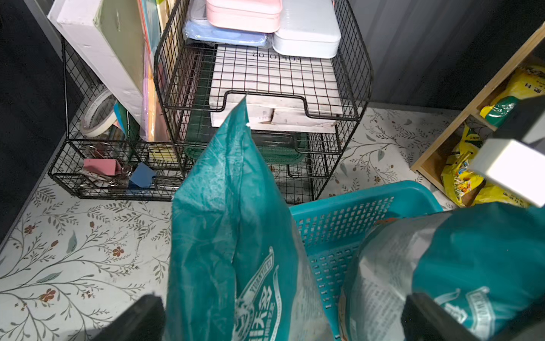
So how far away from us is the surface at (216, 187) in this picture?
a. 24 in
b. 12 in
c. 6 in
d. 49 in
c.
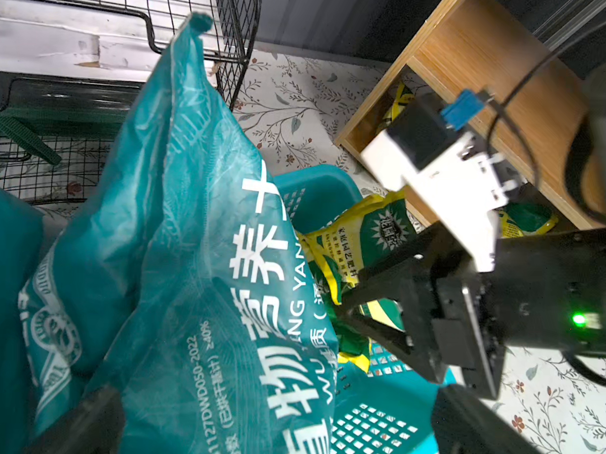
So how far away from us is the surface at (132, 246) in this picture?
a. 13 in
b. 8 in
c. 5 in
c.
